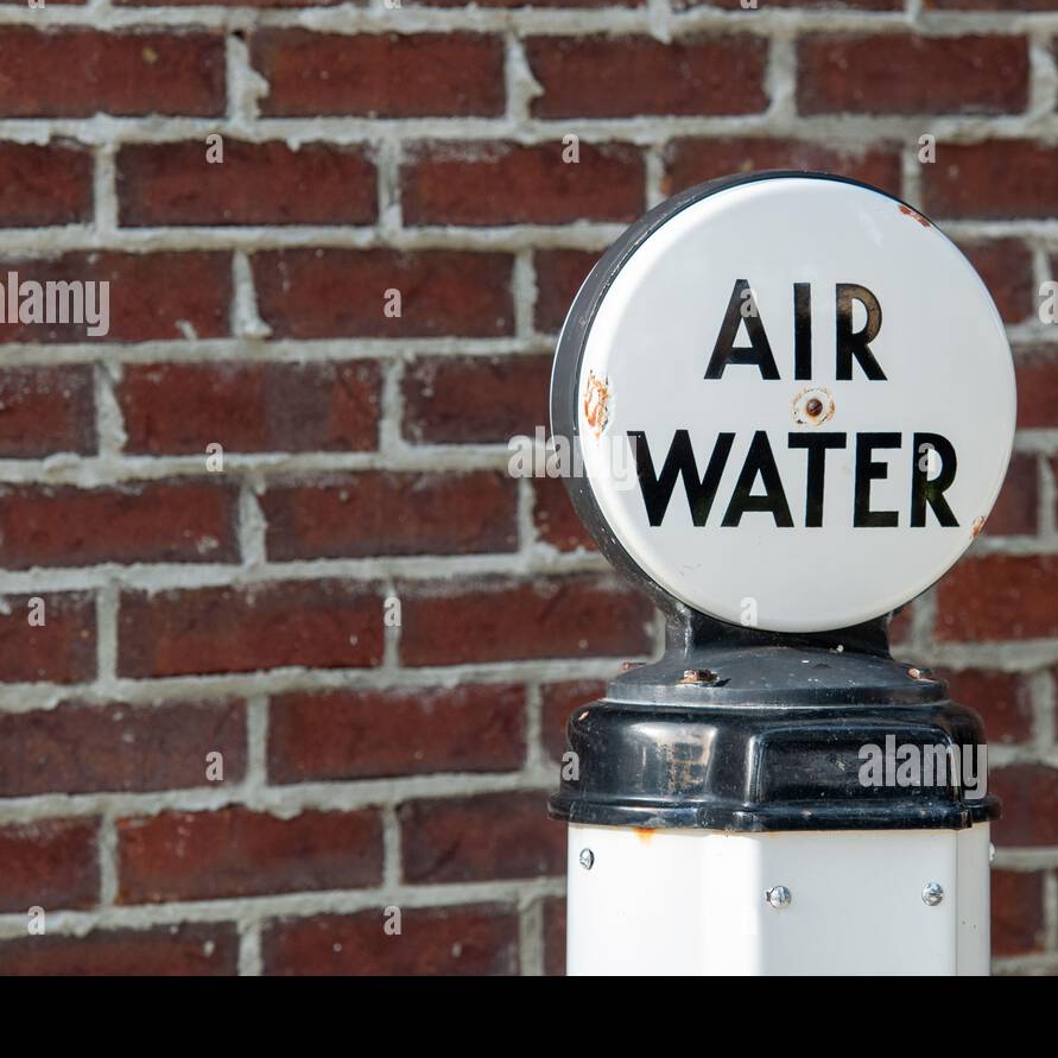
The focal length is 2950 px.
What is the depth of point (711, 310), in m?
1.666
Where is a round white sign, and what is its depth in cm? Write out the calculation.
Position in the image: (789, 399)
Opposite edges: (659, 209), (918, 589)
Span in the image = √((918 − 659)² + (589 − 209)²) = 460 px
Real span ≈ 26.3 cm
Depth = focal length × real span ÷ span in the image = 2950 × 26.3 ÷ 460 = 168.7 cm
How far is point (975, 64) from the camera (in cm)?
228.1
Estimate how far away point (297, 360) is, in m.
2.181
